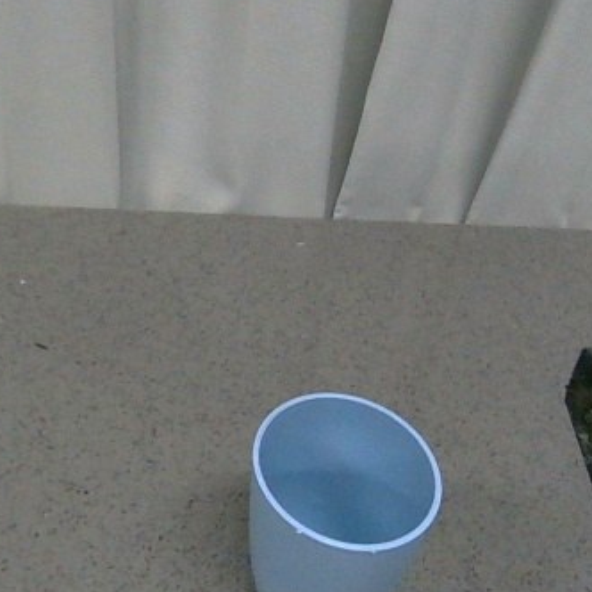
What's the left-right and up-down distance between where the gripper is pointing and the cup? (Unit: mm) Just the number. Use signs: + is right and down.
+62, +219
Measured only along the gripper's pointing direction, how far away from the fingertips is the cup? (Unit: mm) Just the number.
162
